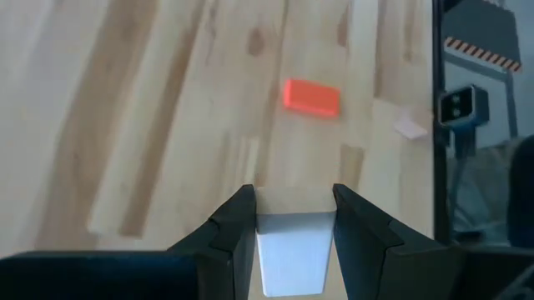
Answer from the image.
**What is the true length of the block at pixel (312, 98), not its size in pixels?**
Maybe 64 mm.

**Tell me how wide the block at pixel (312, 98) is.**
Roughly 35 mm.

**Distance of the block at pixel (312, 98) from the lens?**
Looks like 296 mm.

